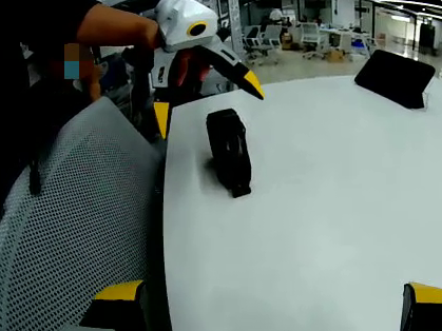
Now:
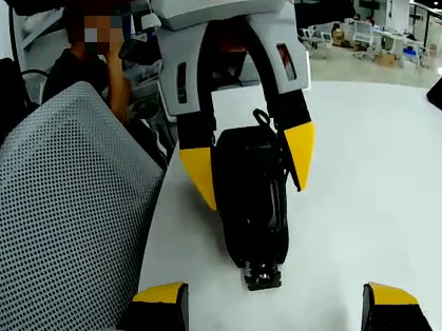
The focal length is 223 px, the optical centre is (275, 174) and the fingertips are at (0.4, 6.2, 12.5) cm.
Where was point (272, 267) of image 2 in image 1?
[244, 186]
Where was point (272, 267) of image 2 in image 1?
[244, 186]
